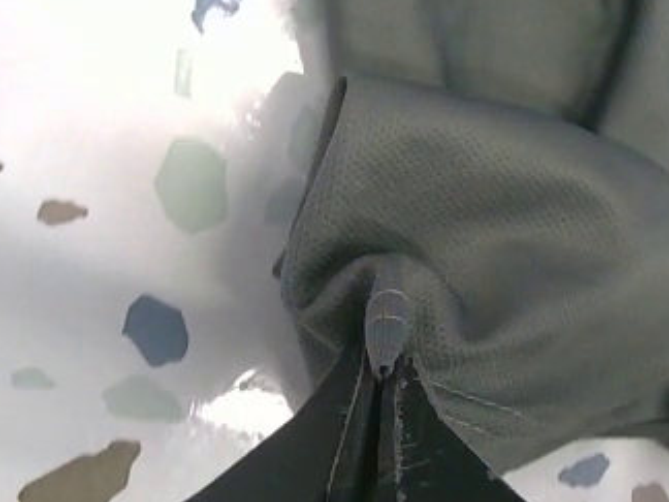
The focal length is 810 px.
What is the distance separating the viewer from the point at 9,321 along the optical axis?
0.543 ft

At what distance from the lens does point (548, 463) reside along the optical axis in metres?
0.210

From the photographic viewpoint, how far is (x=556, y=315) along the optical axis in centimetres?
16.0

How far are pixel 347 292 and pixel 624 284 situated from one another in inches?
2.30

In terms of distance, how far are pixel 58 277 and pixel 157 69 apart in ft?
0.150

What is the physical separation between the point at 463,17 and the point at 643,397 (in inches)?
3.82

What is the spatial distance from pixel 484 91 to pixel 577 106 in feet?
0.081

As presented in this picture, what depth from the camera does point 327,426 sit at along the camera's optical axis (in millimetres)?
105

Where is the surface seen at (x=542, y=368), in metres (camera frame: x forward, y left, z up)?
(0.165, -0.043, -0.025)

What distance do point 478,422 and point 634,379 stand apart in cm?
3.8

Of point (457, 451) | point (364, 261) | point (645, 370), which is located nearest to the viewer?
point (457, 451)

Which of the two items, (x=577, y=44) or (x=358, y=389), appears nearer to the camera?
(x=358, y=389)

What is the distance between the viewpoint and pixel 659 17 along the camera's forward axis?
0.172 meters

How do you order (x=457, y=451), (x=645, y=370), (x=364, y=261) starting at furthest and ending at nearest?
(x=645, y=370) > (x=364, y=261) > (x=457, y=451)

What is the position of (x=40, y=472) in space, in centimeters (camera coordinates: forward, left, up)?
(17.3, 6.0, -4.5)

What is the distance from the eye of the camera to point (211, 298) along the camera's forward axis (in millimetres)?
176

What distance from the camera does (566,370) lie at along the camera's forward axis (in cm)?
16.8

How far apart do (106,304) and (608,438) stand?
135 millimetres

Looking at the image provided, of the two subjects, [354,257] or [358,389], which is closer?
[358,389]

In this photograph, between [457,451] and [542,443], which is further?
[542,443]

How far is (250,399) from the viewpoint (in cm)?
18.3

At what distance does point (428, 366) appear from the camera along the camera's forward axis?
6.06 inches

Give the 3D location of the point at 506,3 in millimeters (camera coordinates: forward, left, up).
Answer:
(182, -40, 57)
